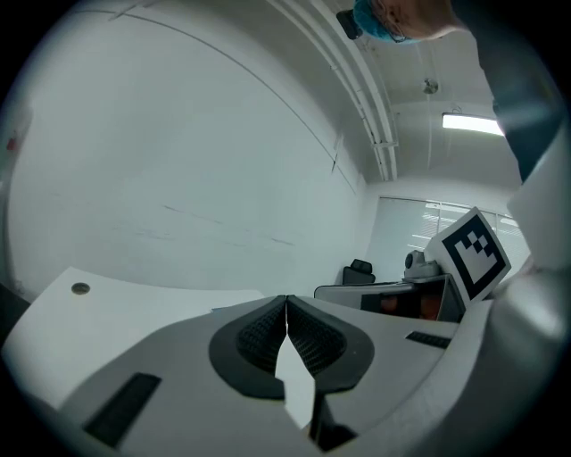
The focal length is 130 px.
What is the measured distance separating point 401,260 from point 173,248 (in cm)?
270.0

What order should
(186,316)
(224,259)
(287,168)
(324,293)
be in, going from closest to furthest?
(324,293), (186,316), (224,259), (287,168)

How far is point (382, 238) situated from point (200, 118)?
268.7 centimetres

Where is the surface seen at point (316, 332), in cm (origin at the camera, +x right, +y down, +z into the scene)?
(1.8, 6.2, 6.8)

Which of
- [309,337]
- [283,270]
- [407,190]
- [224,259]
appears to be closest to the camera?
[309,337]

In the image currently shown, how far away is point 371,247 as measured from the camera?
208.8cm

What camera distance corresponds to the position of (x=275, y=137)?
2.884 ft

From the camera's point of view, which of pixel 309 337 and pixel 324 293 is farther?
pixel 324 293

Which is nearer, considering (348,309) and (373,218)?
(348,309)

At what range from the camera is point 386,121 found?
1.101 meters

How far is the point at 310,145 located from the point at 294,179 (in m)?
0.416

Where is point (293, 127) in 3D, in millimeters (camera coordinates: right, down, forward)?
(73, -868, 978)

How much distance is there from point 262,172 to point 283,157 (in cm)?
23.3

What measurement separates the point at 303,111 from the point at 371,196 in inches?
78.84

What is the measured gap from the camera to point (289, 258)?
1.190 metres

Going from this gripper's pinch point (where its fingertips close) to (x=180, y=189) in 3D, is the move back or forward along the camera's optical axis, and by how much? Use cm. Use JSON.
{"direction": "forward", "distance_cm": 45.6}

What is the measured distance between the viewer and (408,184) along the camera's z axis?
6.090 feet

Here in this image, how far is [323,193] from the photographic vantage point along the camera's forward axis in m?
1.395

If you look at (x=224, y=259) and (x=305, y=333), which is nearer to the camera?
(x=305, y=333)

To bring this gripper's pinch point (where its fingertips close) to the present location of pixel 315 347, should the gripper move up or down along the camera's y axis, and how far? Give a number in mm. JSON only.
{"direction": "down", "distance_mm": 20}

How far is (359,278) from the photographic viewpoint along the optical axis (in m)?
1.853

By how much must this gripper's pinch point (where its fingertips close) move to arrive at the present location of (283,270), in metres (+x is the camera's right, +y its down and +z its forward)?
(-0.027, 0.313, 1.048)

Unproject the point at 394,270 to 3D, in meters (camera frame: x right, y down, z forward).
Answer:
(1.738, 0.660, 1.745)

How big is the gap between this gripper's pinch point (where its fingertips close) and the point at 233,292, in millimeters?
637

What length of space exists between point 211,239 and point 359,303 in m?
0.789

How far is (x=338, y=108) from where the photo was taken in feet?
4.751

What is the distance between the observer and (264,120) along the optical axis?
2.606ft
